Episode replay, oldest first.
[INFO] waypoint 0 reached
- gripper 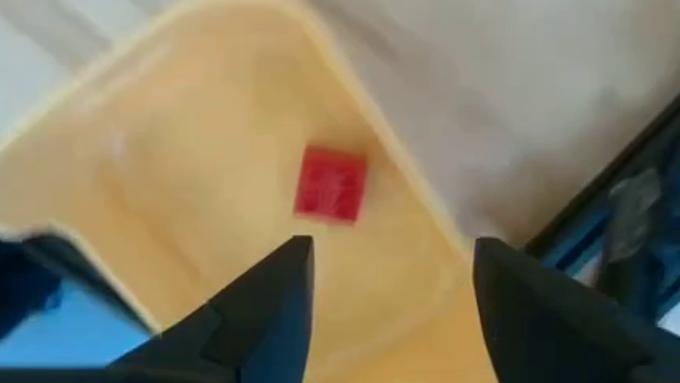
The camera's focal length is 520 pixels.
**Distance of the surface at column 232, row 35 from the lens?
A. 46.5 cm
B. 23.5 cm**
B

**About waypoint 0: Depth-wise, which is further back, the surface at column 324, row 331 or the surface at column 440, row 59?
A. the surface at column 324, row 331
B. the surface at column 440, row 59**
A

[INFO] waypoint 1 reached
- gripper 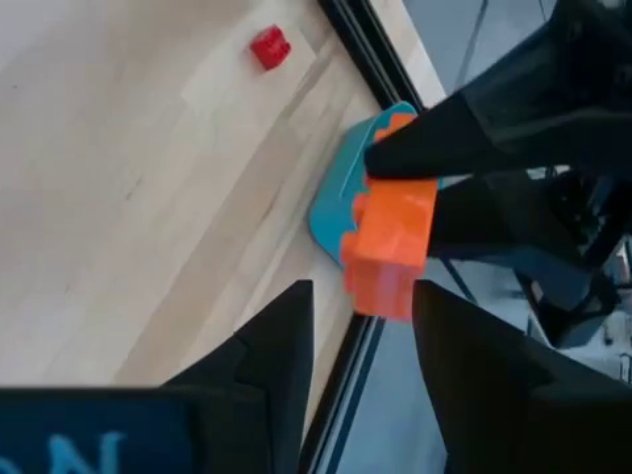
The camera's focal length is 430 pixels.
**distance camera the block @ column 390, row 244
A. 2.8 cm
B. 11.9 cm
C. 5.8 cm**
B

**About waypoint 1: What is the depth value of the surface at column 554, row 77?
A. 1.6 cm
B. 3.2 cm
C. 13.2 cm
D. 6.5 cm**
C

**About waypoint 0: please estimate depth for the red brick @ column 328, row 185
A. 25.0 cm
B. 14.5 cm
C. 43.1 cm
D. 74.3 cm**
A

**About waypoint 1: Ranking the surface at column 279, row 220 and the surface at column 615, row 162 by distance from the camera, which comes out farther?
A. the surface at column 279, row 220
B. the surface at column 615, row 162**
A

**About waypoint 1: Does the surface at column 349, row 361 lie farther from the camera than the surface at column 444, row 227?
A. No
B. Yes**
B

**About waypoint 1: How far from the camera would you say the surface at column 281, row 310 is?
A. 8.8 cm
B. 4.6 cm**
A

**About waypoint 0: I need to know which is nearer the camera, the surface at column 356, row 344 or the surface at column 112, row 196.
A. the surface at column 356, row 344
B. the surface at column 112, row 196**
B

